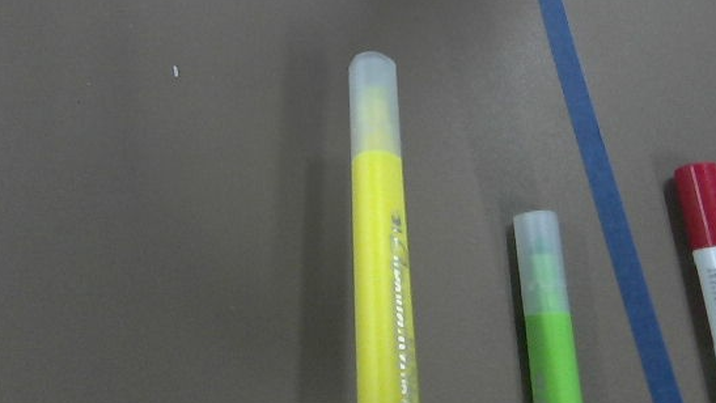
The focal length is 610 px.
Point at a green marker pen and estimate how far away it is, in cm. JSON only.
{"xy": [553, 364], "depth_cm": 20.2}
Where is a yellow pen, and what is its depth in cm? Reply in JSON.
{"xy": [388, 368], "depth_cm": 15.6}
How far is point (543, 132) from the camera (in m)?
0.241
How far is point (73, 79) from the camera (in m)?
0.255
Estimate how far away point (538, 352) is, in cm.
20.5
